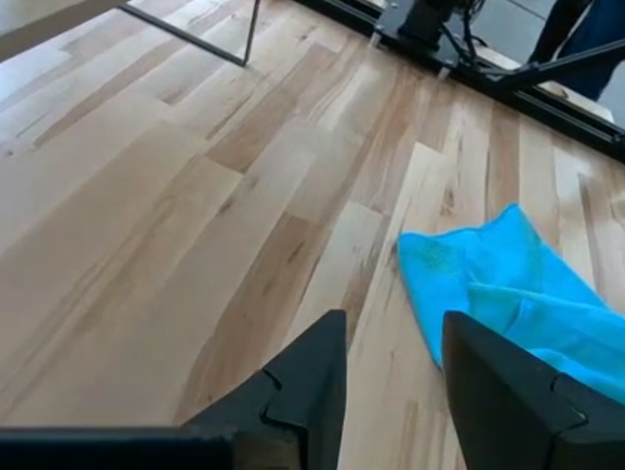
(1) Looking at the gripper, is the light blue cloth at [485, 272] off to its left or its right? Answer in a sentence.
Solution: It's right for the light blue cloth.
(2) Quick check: fingertips to the light blue cloth, along the approach axis, how far? Tell me briefly.
Solution: Roughly 0.294 m.
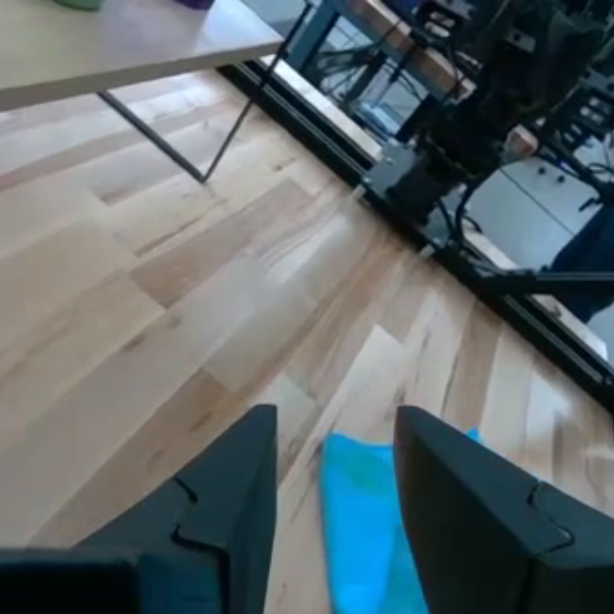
(3) Looking at the gripper, is the light blue cloth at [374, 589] off to its left or its right? Answer in a sentence.
Solution: It's right for the light blue cloth.
(4) Quick check: fingertips to the light blue cloth, along the approach axis, how far? Tell me briefly.
Solution: Roughly 0.178 m.
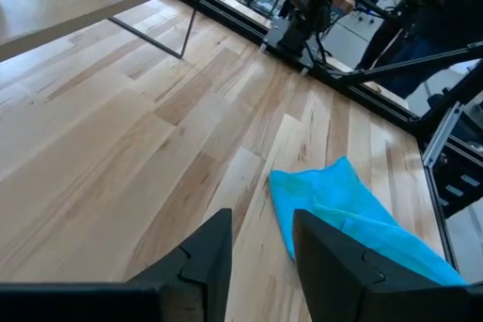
(5) Looking at the gripper, is the light blue cloth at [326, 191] off to its left or its right? Answer in a sentence.
Solution: It's right for the light blue cloth.
(6) Quick check: fingertips to the light blue cloth, along the approach axis, how far? Tell me briefly.
Solution: Roughly 0.303 m.
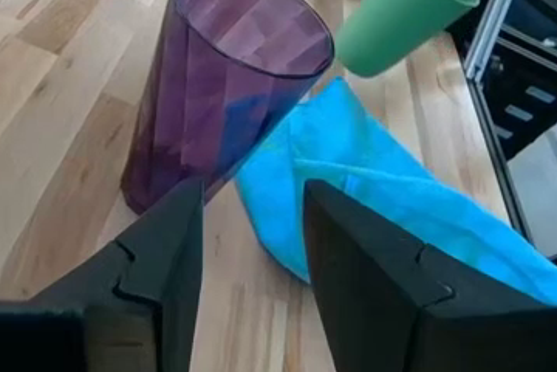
(7) Looking at the gripper, is the light blue cloth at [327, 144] off to its left or its right? Answer in a sentence.
Solution: It's right for the light blue cloth.
(8) Quick check: fingertips to the light blue cloth, along the approach axis, how far? Tell me briefly.
Solution: Roughly 0.313 m.
